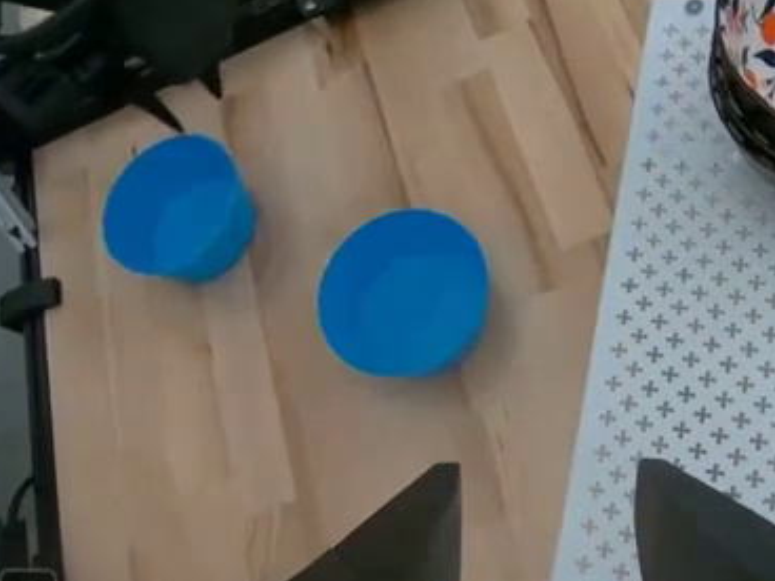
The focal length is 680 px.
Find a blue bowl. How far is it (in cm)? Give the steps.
Location: (403, 291)
Edge pixels: (403, 211), (403, 375)
Size in the image = 375 − 211 = 164 px
Real size ≈ 11.5 cm
Distance from the camera = focal length × real size / size in the image = 680 × 11.5 / 164 = 47.7 cm
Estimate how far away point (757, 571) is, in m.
0.07
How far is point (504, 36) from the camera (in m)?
0.55
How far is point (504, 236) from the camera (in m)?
0.50
